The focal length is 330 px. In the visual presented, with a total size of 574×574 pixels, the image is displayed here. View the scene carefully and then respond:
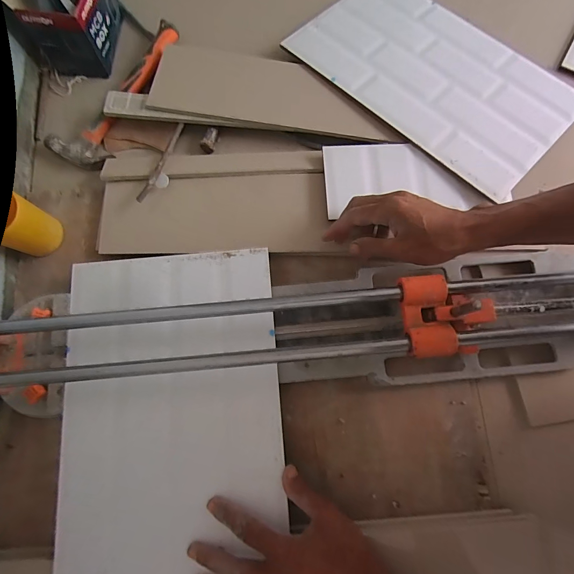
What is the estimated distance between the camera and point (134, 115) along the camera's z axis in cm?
47.8

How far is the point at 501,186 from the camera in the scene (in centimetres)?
43.8

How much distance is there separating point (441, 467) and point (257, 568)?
232 mm

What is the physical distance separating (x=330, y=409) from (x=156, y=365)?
0.213 m

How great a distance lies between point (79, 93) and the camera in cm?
54.2

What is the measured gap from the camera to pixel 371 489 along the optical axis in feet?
1.287

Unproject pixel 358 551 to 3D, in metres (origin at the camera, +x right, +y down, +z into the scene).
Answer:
(0.069, 0.256, 0.323)

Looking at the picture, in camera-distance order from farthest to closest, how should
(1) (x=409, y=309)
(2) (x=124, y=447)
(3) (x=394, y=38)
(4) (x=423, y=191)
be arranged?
(3) (x=394, y=38), (4) (x=423, y=191), (2) (x=124, y=447), (1) (x=409, y=309)

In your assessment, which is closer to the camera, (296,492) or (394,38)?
(296,492)

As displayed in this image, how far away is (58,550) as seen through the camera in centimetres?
35.5

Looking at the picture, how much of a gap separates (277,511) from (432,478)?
186 mm

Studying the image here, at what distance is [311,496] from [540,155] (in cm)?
52.1

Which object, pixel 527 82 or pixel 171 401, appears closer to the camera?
pixel 171 401

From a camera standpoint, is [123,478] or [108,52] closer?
[123,478]

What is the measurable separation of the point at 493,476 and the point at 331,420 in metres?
0.204

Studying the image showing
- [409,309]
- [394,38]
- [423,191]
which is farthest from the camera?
[394,38]

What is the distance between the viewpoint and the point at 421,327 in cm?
34.8

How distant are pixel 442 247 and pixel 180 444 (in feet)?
1.223

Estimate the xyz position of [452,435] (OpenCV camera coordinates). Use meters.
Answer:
(0.201, 0.180, 0.406)

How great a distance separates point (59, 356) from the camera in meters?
0.407

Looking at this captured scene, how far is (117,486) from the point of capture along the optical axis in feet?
1.257

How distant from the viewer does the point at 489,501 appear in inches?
15.30

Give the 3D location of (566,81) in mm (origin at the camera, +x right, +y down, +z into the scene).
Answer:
(421, -309, 505)
